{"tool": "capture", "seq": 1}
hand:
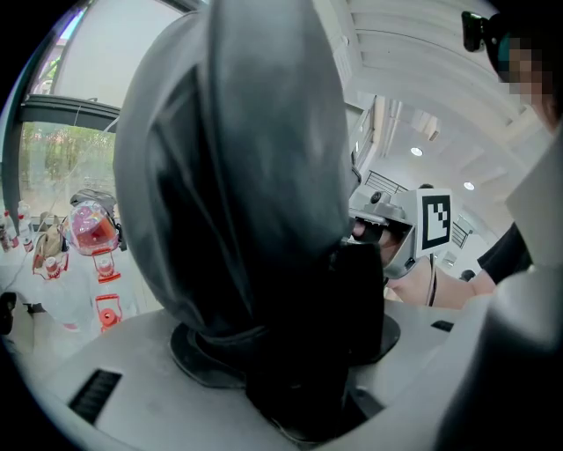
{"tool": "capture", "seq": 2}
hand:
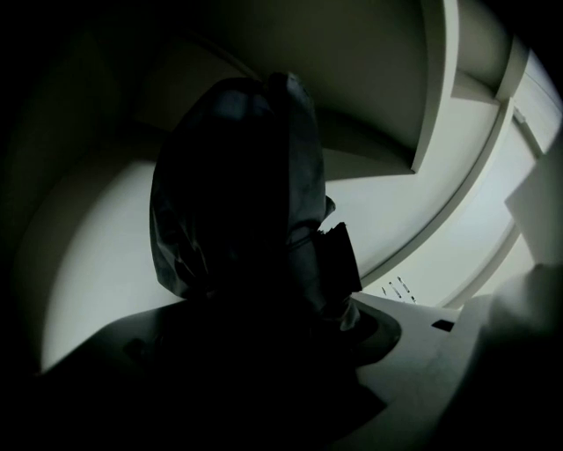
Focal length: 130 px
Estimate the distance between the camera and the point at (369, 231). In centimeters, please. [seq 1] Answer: The point at (369, 231) sits about 12.2 centimeters away.
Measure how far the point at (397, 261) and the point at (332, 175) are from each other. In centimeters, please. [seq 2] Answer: I'd say 13.1 centimeters.
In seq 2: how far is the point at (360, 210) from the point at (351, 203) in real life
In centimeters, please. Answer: It comes to 1.4 centimeters.
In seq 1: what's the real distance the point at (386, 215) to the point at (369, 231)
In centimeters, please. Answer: Roughly 2.4 centimeters.
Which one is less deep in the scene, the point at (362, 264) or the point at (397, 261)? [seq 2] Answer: It looks like the point at (397, 261) is nearer.
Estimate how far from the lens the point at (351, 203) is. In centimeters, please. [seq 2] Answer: Close to 15.2 centimeters.
